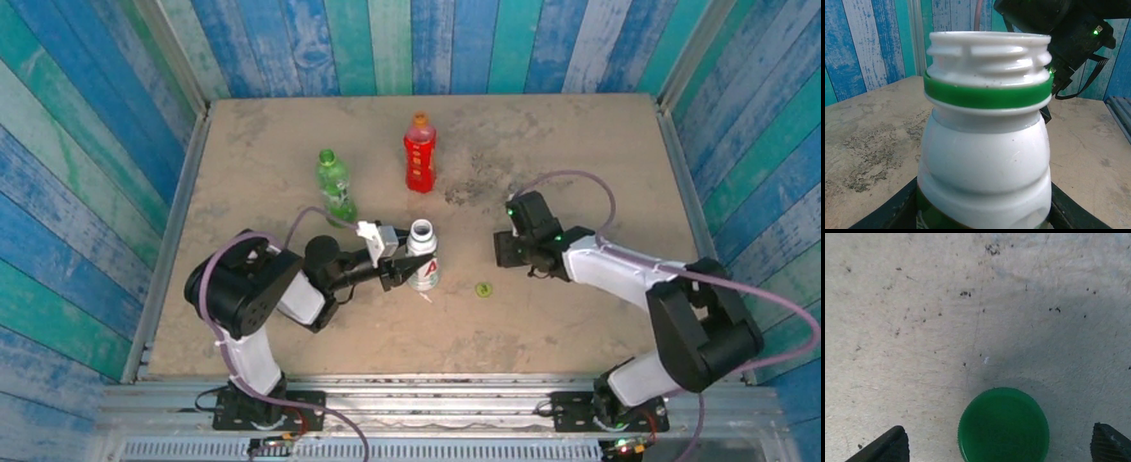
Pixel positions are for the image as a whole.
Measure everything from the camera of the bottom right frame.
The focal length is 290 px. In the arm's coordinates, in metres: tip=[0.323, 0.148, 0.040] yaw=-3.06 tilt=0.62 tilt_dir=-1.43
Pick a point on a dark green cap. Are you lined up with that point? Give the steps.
Dark green cap: at (1002, 436)
Where the gripper would land if lowered straight down: (1002, 429)
Gap right in the image ≈ 0.000 m
Gap up in the image ≈ -0.002 m
Image right, in the arm's axes = (cos(yaw), sin(yaw)) = (cos(-3.06), sin(-3.06)) = (-0.997, -0.082)
Image up, in the arm's axes = (-sin(yaw), cos(yaw)) = (0.082, -0.997)
Move = gap right * image right + gap up * image up = 0.000 * (-0.997, -0.082) + (-0.002) * (0.082, -0.997) = (0.000, 0.002) m
Target = tip + move = (0.323, 0.148) + (0.000, 0.002) = (0.323, 0.150) m
Distance to move = sqrt(0.000^2 + 0.002^2) = 0.002 m
Lined up (within 0.02 m)? 0.002 < 0.02, so yes
